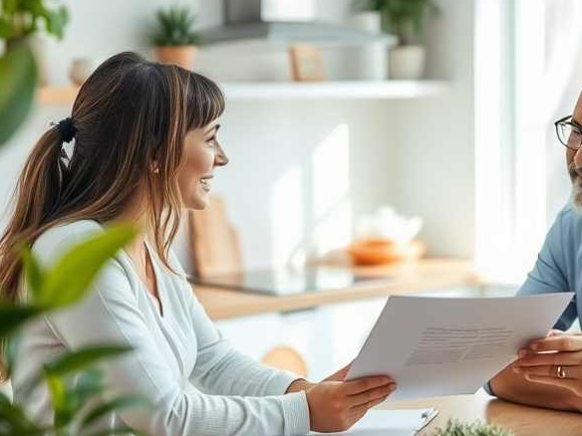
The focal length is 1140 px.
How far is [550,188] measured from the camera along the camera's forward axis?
4715mm

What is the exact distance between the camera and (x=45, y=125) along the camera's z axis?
3.81m

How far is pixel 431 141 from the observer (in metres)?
4.83

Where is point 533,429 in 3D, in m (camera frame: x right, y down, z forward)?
(0.40, 0.35, 1.84)

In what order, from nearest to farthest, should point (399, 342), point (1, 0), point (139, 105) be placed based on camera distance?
point (399, 342) < point (139, 105) < point (1, 0)

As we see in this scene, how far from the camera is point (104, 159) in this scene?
1977mm

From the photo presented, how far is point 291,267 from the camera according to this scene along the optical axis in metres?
4.55

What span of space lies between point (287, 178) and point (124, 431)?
3.40 metres

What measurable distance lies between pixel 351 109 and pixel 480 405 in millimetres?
2863

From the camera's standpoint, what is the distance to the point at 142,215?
200 cm

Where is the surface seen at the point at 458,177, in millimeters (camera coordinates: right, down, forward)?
(702, -169, 4743)

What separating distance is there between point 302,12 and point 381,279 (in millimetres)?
1019

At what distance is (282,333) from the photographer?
3771 mm

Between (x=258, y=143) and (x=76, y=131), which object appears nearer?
(x=76, y=131)

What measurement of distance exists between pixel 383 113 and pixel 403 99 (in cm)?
11

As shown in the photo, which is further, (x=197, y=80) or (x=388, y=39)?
(x=388, y=39)

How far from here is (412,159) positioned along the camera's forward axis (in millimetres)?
4906

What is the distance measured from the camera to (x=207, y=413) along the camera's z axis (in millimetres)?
1745

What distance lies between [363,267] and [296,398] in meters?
2.79

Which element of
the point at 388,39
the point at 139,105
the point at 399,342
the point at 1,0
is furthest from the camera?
the point at 388,39

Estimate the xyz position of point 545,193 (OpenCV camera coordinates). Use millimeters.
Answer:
(1069, -103, 4736)

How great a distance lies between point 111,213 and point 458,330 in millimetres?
645

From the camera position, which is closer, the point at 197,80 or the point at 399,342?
the point at 399,342
